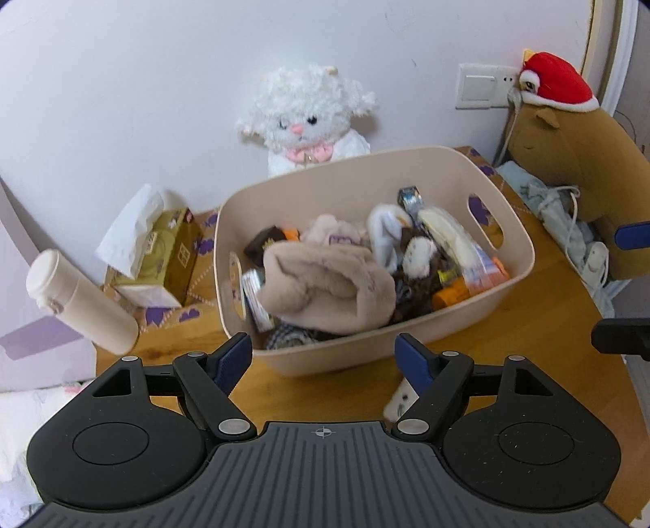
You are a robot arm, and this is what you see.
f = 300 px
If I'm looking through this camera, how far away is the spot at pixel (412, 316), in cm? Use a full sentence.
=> The spot at pixel (412, 316) has a depth from the camera of 30.9 centimeters.
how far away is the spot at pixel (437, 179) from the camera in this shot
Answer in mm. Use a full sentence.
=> The distance from the camera to the spot at pixel (437, 179) is 387 millimeters.
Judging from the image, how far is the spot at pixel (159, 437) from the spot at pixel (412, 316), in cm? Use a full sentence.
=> Measured in 3D, the distance from the spot at pixel (159, 437) to the spot at pixel (412, 316) is 28.6 centimeters.
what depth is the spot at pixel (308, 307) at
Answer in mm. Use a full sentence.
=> The spot at pixel (308, 307) has a depth from the camera of 280 millimeters.
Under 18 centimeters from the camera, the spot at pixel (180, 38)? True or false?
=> false
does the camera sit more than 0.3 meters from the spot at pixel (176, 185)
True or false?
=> true
